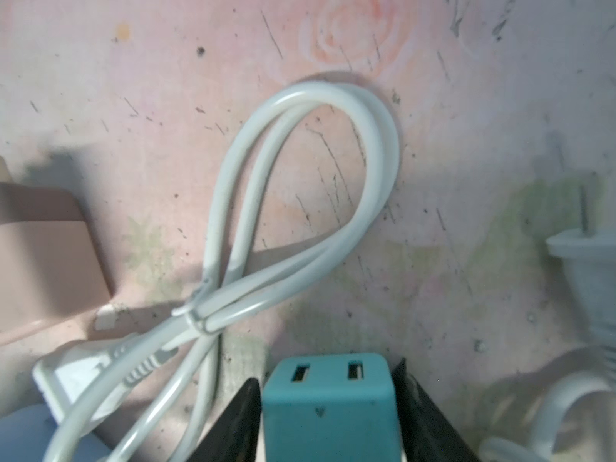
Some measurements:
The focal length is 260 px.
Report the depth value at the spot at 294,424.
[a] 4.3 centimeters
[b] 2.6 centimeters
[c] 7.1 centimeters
[c]

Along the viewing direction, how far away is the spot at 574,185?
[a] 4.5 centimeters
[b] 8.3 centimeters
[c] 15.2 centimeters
[b]

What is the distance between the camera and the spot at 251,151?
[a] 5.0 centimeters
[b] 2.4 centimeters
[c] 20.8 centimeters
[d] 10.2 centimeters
[d]

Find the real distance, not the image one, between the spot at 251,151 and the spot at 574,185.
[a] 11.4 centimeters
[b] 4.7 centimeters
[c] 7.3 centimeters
[a]

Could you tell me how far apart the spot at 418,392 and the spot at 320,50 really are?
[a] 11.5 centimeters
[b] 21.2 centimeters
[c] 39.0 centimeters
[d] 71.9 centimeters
[a]

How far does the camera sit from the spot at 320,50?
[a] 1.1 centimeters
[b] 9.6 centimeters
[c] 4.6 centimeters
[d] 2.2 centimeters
[b]

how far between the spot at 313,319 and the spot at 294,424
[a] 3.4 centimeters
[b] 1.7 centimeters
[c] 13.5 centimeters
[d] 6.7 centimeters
[a]

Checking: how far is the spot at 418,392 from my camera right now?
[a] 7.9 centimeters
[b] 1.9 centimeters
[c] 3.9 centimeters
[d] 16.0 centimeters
[a]

